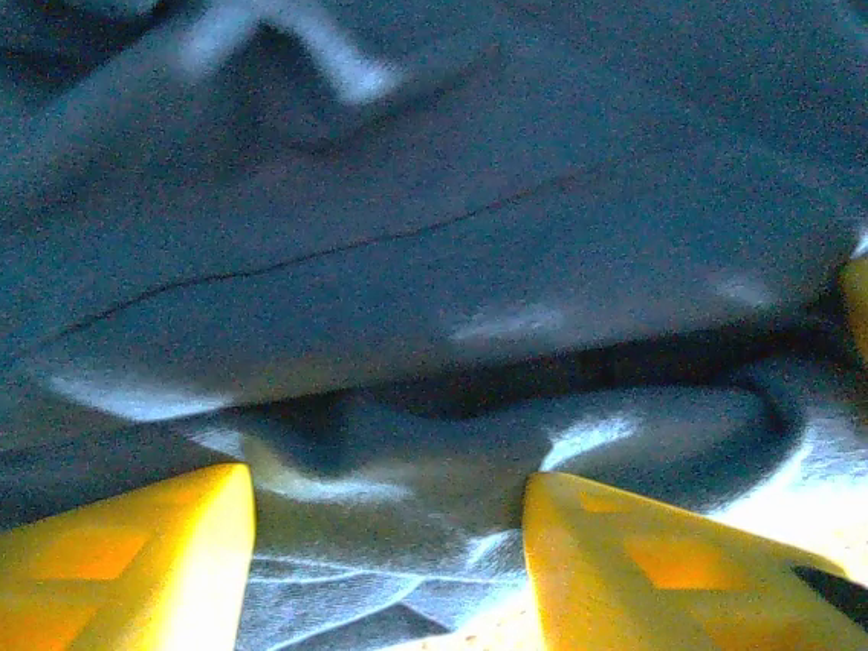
the fabric at [404, 216] up/down offset (gripper frame): Up 0.04 metres.
gripper advance needed to reach the fabric at [404, 216]: 0.03 metres.
